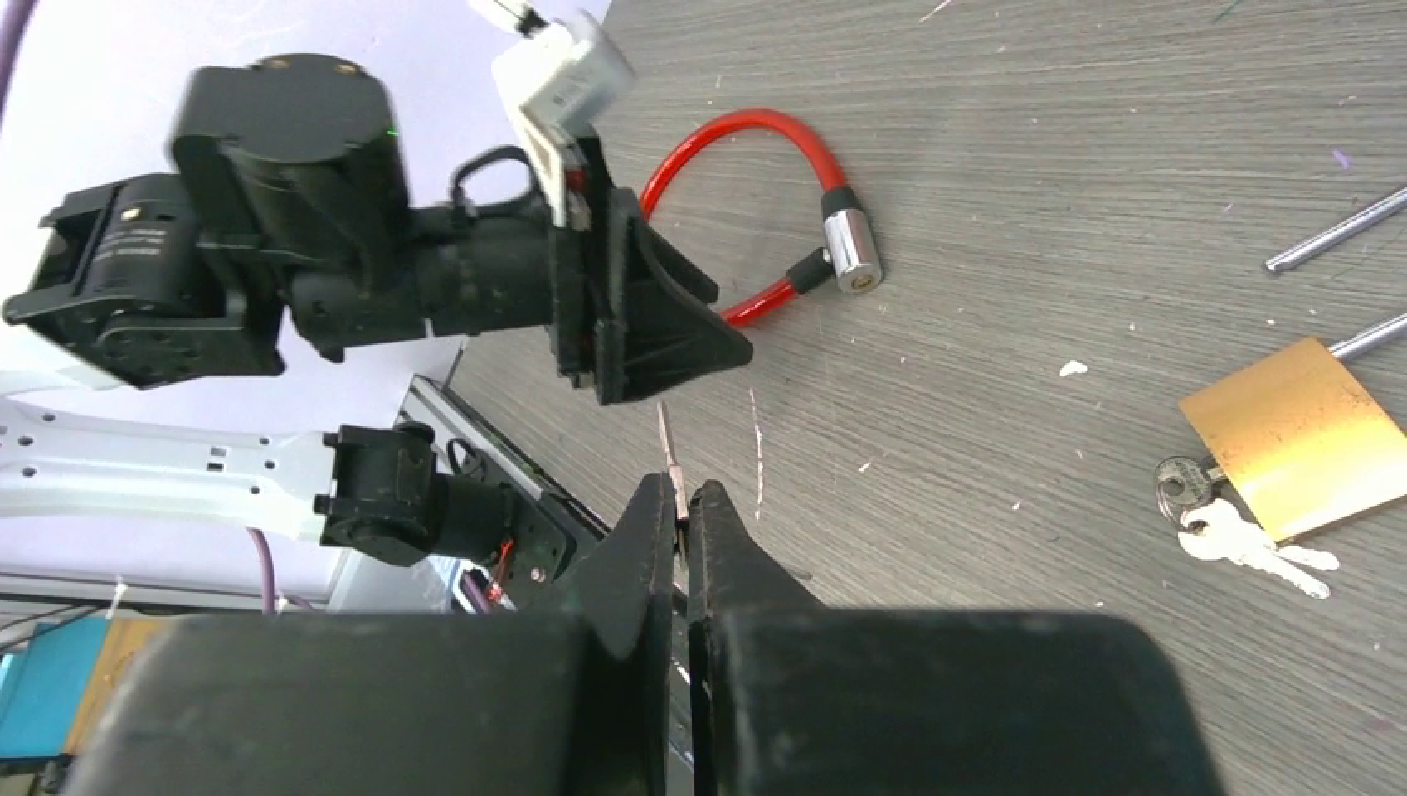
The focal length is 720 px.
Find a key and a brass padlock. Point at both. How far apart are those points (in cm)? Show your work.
Key: pixel (1218, 538), depth ≈ 24.6 cm
Brass padlock: pixel (1301, 438), depth ≈ 22.7 cm
Difference across the image ≈ 3.8 cm
Depth difference = 24.6 − 22.7 = 1.9 cm
Distance = √(difference across the image² + depth difference²) = √(3.8² + 1.9²) = 4.2 cm
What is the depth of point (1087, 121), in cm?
32.5
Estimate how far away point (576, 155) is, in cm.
28.9
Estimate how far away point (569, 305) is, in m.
0.31
